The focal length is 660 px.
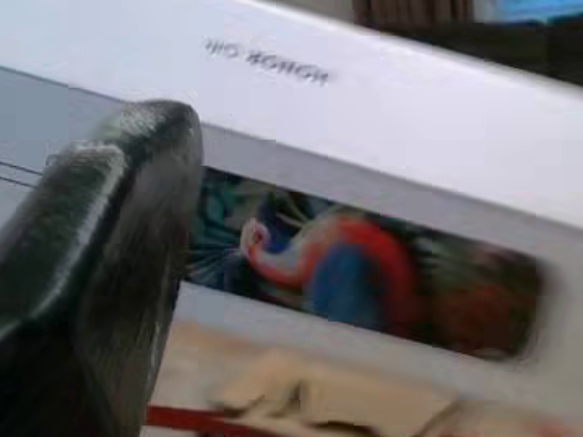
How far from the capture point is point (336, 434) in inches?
15.62

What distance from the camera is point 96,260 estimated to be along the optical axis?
62 mm

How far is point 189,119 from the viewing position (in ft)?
0.32

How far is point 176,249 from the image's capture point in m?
0.09

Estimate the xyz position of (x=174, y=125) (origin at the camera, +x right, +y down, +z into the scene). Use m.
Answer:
(-0.016, -0.013, 0.090)

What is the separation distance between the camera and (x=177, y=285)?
0.312ft

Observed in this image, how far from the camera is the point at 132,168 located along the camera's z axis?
0.07 meters

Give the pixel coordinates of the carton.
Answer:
(297, 101)

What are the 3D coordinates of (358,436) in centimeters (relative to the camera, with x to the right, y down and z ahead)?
(3.9, 12.5, 39.3)

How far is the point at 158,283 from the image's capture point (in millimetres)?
81

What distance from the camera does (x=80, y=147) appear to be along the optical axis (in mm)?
77
